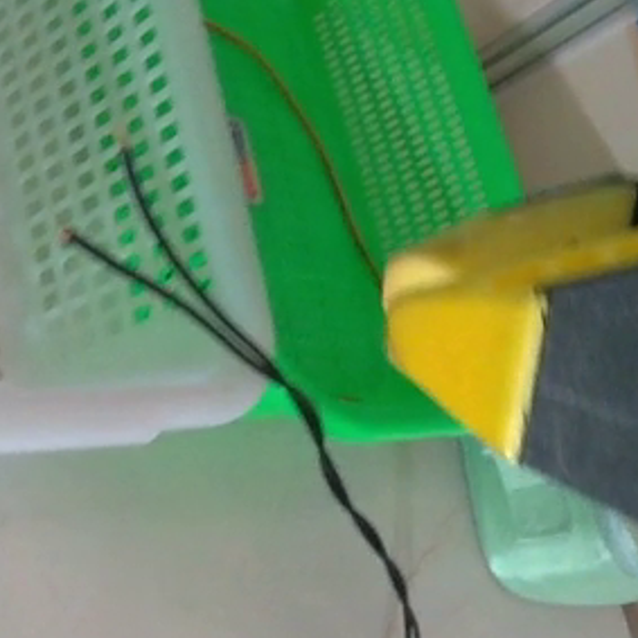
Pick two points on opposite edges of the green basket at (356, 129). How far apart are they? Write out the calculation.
True span ~ 14.5 cm
Opposite edges: (249, 153), (489, 100)
Apparent span = sqrt((489 - 249)**2 + (153 - 100)**2) = 246 px
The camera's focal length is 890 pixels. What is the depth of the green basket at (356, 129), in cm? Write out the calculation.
Distance = focal length * true span / apparent span = 890 * 14.5 / 246 = 52.5 cm
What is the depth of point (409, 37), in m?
0.547
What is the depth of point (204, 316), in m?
0.312
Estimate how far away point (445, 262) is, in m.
0.211
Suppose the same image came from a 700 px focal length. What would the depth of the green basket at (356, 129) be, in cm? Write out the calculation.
Distance = focal length * true span / apparent span = 700 * 14.5 / 246 = 41.3 cm
